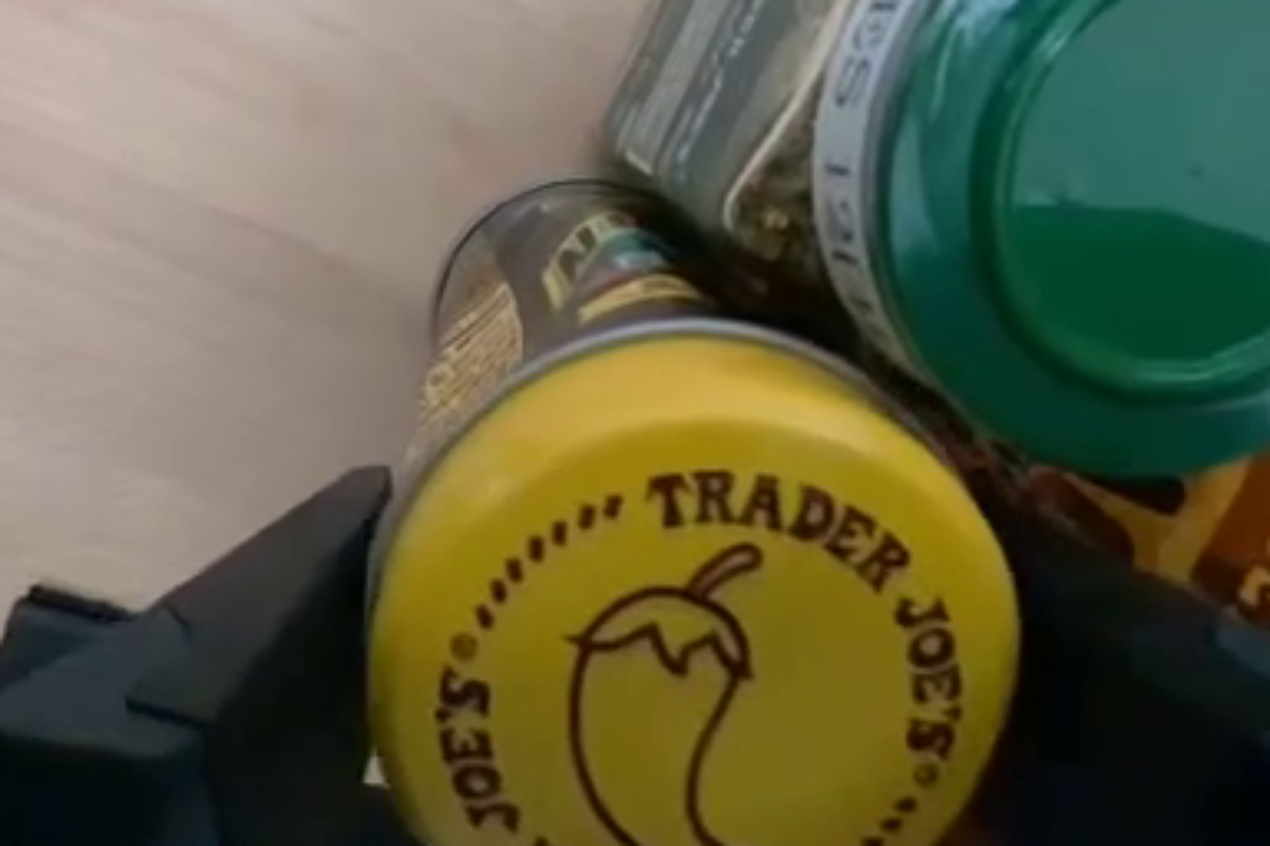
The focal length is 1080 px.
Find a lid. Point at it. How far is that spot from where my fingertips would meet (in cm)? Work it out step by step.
Where the fingertips would meet: pixel (660, 512), depth ≈ 10.9 cm
Lid: pixel (699, 619), depth ≈ 7.3 cm
Ahead = object depth - fingertip depth = 7.3 - 10.9 = -3.6 cm
Right of the fingertips ≈ -0.1 cm
Down from the fingertips ≈ 0.1 cm
Straight-line distance = sqrt(ahead^2 + right^2 + down^2) = sqrt((-3.6)^2 + (-0.1)^2 + 0.1^2) = 3.6 cm
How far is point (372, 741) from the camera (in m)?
0.081
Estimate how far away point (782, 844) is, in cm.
7.9
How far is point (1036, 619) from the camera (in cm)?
7.8
